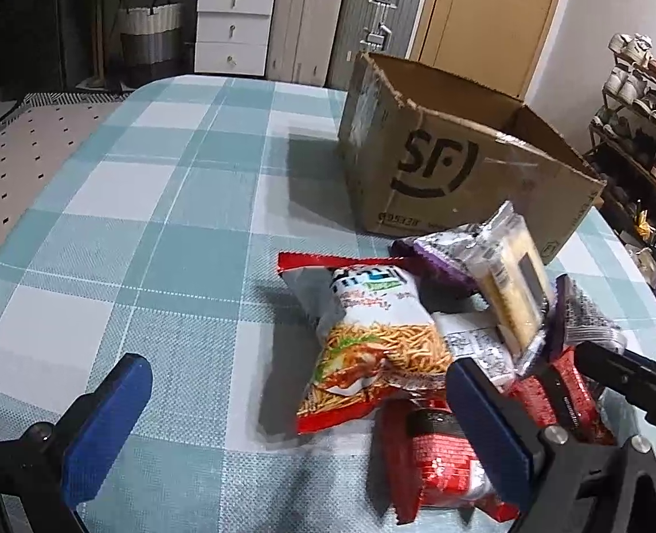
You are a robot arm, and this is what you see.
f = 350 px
(1) Report the depth value at the checked desk @ x=90, y=251. Measure in mm.
Solution: 195 mm.
(2) Quick one: depth of the spot at pixel x=417, y=159? Measure in mm.
Solution: 212 mm.
(3) Estimate the camera's range to the noodle snack bag @ x=370, y=349. Measure in mm.
Solution: 139 mm.
(4) In terms of distance from the camera, does the open cardboard box @ x=445, y=165 exceed the spot at pixel x=313, y=488?
Solution: Yes.
(5) The spot at pixel x=182, y=108: how much farther than the red packets @ x=439, y=463? Measure in mm.
Solution: 233 mm.
(6) please estimate depth for the spot at pixel x=231, y=144
Measure in mm.
Solution: 318 mm.
(7) What's the z-distance of the spot at pixel x=418, y=361 from the camera? Measure in mm.
Solution: 143 mm.
